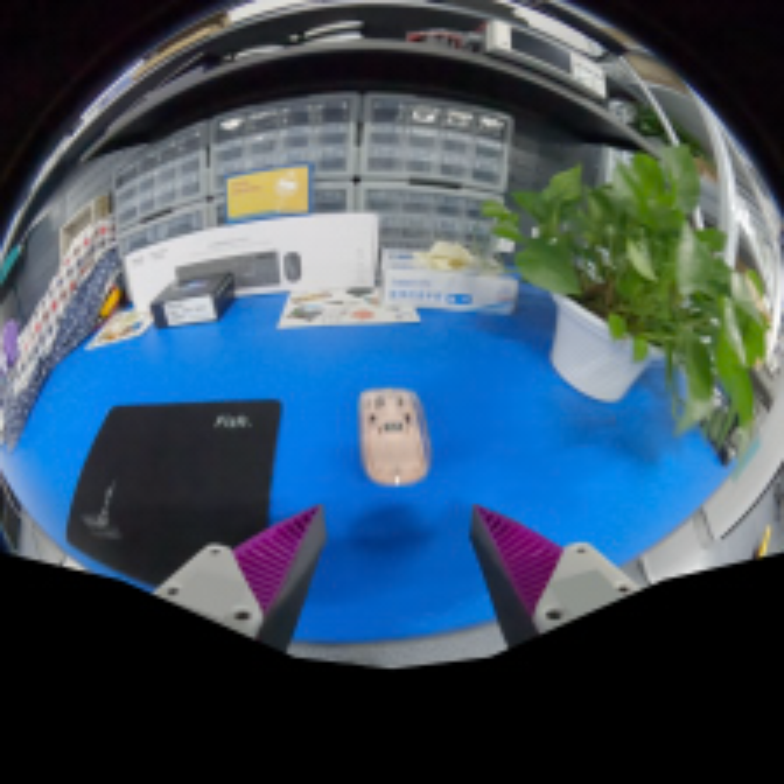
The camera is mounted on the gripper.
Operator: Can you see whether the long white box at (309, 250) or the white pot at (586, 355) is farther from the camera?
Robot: The long white box, I'd say.
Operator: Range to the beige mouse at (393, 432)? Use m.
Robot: Maybe 0.26 meters.
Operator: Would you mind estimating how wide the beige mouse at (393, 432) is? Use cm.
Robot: 5 centimeters wide.
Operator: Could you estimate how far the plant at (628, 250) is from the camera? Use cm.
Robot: The camera is 18 centimeters from the plant at (628, 250).
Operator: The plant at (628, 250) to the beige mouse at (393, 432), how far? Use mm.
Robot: Somewhere around 263 millimeters.
